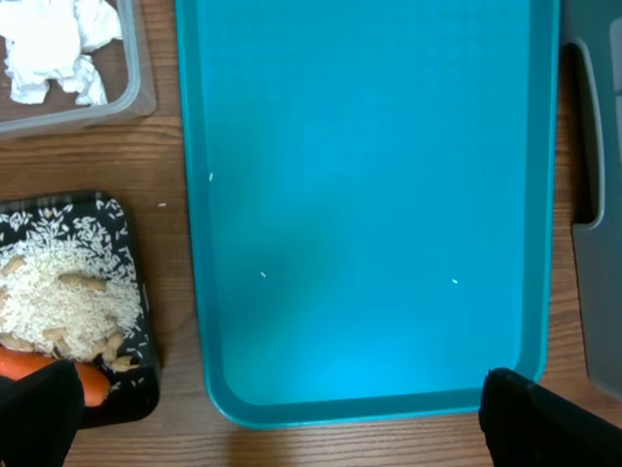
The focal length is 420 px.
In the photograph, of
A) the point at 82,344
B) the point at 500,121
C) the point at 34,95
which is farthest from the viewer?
the point at 500,121

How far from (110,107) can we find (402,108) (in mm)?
227

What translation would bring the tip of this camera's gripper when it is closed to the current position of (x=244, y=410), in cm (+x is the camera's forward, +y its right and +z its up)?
(27.3, -5.2, -12.3)

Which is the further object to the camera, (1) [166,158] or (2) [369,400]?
(2) [369,400]

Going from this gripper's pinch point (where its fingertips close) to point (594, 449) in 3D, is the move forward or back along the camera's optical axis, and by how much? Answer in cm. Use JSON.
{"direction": "back", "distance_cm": 2.9}

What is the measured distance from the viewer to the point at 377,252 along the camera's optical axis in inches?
14.53

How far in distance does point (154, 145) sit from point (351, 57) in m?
0.176

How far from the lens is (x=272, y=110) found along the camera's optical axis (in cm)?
34.3

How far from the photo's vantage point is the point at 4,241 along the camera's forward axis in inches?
12.99

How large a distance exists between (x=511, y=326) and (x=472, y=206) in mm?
117

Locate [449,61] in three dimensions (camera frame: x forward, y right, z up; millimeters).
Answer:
(355, 113, 142)

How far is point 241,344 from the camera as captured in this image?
0.366 m

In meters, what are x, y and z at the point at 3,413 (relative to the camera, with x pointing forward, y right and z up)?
(0.066, -0.051, -0.030)

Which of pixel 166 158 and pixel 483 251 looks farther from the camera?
pixel 483 251

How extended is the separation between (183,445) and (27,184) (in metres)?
0.265

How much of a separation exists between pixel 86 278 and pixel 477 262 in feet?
1.099

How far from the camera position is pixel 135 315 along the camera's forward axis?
350 millimetres

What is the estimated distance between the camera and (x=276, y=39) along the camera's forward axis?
336 mm

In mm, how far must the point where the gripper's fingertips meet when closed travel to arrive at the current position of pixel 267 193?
267

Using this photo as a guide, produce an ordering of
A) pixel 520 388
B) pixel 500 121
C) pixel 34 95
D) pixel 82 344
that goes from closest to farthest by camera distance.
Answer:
1. pixel 520 388
2. pixel 34 95
3. pixel 82 344
4. pixel 500 121

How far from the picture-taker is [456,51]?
0.354m

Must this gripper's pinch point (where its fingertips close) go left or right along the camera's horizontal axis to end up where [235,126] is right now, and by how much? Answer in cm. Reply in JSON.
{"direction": "left", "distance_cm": 5.5}

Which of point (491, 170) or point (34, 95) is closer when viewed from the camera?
point (34, 95)

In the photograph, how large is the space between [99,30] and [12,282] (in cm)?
21.3

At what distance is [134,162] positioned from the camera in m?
0.337

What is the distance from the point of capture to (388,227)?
36.7 centimetres

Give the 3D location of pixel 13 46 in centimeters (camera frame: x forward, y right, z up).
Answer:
(28.8, -21.5, 13.6)
